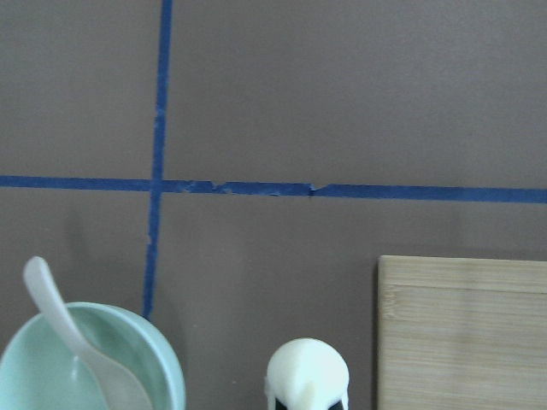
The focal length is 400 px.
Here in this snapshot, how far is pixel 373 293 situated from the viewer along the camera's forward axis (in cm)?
28.5

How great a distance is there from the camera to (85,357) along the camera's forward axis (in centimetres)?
27.7

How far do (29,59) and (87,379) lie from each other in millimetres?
287

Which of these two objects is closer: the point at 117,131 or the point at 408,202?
the point at 408,202

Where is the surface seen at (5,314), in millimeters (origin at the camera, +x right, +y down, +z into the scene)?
(-234, 97, 342)

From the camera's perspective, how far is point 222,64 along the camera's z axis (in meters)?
0.325

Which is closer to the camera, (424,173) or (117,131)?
(424,173)

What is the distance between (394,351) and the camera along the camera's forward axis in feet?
0.862

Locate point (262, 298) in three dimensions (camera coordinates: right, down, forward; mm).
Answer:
(-9, 72, 301)

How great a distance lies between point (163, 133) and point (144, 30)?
0.095m

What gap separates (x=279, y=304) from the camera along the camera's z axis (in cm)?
29.8

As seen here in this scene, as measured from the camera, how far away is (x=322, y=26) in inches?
12.30

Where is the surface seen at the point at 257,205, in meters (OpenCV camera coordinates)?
(-0.013, 0.001, 0.308)

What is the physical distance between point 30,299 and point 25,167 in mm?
116

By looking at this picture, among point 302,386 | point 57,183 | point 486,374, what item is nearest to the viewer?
point 302,386

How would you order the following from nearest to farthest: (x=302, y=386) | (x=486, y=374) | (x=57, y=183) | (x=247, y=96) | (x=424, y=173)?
(x=302, y=386) < (x=486, y=374) < (x=424, y=173) < (x=247, y=96) < (x=57, y=183)

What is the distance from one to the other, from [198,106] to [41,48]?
167 millimetres

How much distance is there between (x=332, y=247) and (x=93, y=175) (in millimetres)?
210

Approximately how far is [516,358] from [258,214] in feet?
0.646

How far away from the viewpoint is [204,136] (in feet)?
1.055

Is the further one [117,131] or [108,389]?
[117,131]

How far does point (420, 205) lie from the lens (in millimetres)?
286

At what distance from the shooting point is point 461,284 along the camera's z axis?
0.261 m
